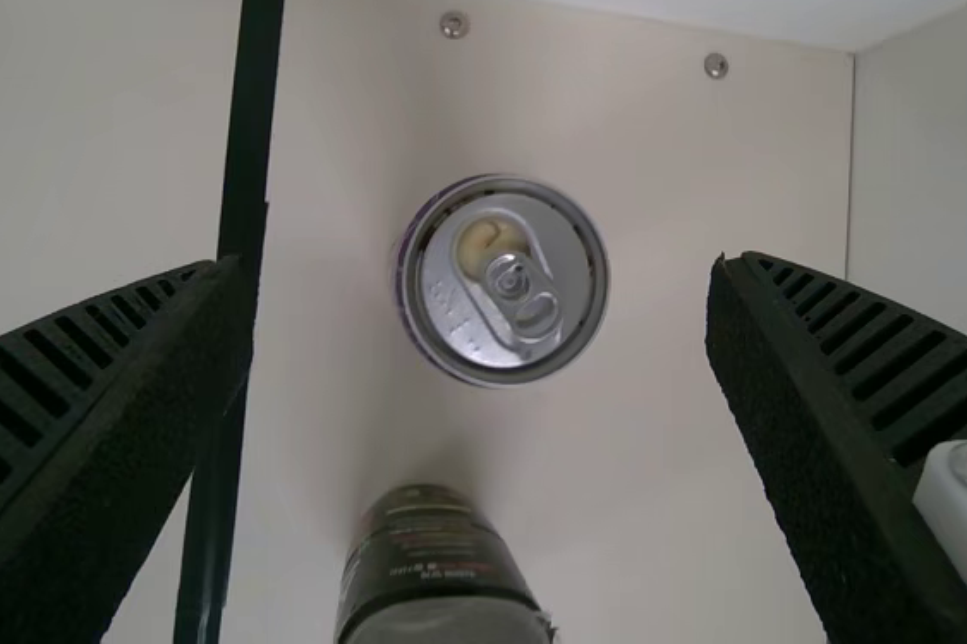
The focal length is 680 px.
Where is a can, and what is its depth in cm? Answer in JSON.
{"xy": [500, 279], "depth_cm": 17.4}
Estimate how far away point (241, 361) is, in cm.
11.4
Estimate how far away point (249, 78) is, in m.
0.307
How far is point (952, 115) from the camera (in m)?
0.312
